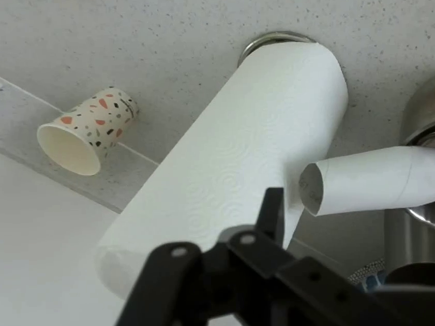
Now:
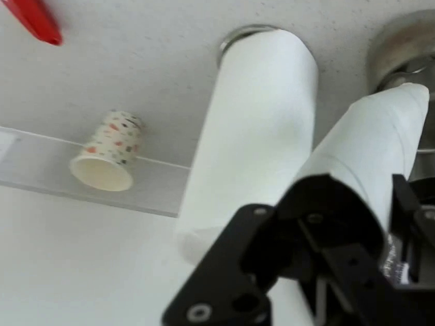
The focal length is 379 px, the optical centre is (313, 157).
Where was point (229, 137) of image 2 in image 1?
[217, 145]
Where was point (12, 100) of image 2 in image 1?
[7, 45]
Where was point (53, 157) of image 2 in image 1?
[31, 119]
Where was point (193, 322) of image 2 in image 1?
on the gripper
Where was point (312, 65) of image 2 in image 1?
[341, 96]
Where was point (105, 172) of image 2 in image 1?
[76, 150]
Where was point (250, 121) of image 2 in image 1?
[249, 133]
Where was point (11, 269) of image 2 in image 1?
out of view
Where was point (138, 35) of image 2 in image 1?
[159, 8]
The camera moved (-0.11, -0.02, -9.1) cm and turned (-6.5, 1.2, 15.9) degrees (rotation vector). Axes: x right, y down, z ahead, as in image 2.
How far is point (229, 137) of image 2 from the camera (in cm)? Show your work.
Match in image 1: (217, 145)
Lens distortion: small
Corrected for the turn = (217, 145) rotated by (6.5, -1.2, -15.9) degrees = (202, 130)
Disparity in x = 202 − 229 = -27 px
Pixels from centre = 202 − 313 = -111 px
Depth = (focal length × move right − pixels from centre × move ahead) ÷ disparity = (379 × (-0.11) − (-111) × (-9.1)) ÷ (-27) = (-41.69 − 1010.1) ÷ (-27) = -1051.79 ÷ (-27) = 39.0 cm
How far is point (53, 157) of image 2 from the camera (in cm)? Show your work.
Match in image 1: (31, 119)
Lens distortion: small
Corrected for the turn = (31, 119) rotated by (6.5, -1.2, -15.9) degrees = (11, 157)
Disparity in x = 11 − 53 = -42 px
Pixels from centre = 11 − 313 = -302 px
Depth = (focal length × move right − pixels from centre × move ahead) ÷ disparity = (379 × (-0.11) − (-302) × (-9.1)) ÷ (-42) = (-41.69 − 2748.2) ÷ (-42) = -2789.89 ÷ (-42) = 66.4 cm
